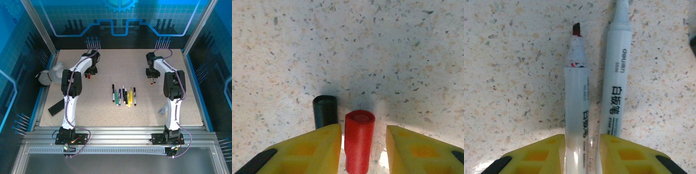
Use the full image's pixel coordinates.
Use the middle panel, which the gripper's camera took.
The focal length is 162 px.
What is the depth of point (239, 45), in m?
0.120
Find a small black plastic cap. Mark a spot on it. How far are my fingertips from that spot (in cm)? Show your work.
Where the fingertips would meet: at (363, 133), depth ~ 9.3 cm
Small black plastic cap: at (325, 110), depth ~ 9.7 cm
Ahead = object depth - fingertip depth = 9.7 - 9.3 = 0.4 cm
Right of the fingertips ~ -2.3 cm
Down from the fingertips ~ -1.2 cm
Straight-line distance = sqrt(ahead**2 + right**2 + down**2) = sqrt(0.4**2 + (-2.3)**2 + (-1.2)**2) = 2.6 cm
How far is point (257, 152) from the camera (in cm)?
13.7
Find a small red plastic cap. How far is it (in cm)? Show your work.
Pixel: (359, 141)
Edges: (344, 141), (371, 142)
Apparent span = sqrt((371 - 344)**2 + (142 - 141)**2) = 27 px
Actual span ~ 1.6 cm
Depth = focal length * actual span / apparent span = 162 * 1.6 / 27 = 9.6 cm
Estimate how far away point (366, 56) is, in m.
0.097
